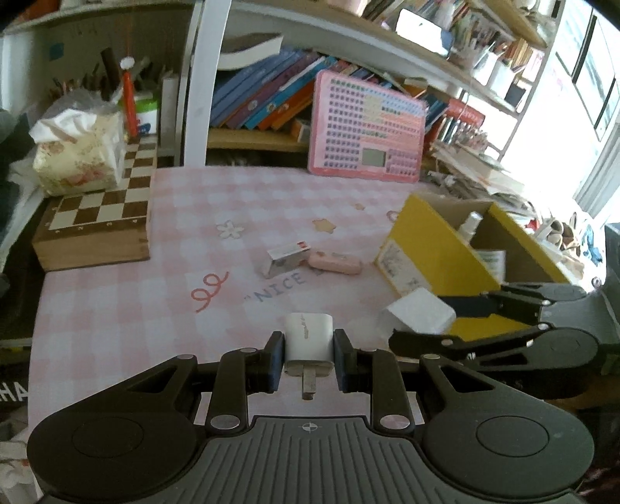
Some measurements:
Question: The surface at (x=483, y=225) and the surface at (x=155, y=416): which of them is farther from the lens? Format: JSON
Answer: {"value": "surface at (x=483, y=225)"}

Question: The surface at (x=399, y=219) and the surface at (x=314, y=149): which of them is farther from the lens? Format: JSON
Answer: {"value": "surface at (x=314, y=149)"}

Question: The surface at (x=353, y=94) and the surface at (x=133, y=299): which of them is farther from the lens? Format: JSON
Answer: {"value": "surface at (x=353, y=94)"}

